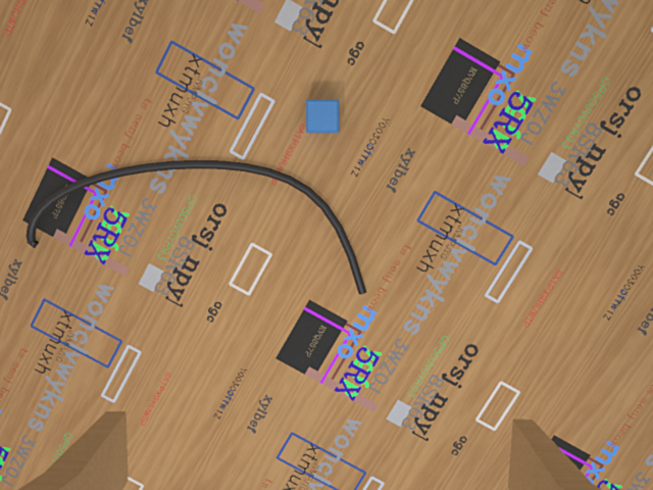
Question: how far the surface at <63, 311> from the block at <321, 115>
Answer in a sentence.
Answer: It comes to 23.7 cm.

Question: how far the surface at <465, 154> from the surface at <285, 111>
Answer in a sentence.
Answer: It comes to 12.8 cm.

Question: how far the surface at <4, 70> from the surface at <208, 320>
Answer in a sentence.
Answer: It comes to 22.3 cm.

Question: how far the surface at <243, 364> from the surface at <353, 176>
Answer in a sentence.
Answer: It comes to 16.0 cm.

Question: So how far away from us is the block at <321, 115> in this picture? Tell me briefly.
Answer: Roughly 39.3 cm.

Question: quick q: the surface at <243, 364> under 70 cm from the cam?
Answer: Yes.

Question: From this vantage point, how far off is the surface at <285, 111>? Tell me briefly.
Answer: Close to 41.6 cm.

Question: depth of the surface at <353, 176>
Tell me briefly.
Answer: About 42.1 cm from the camera.

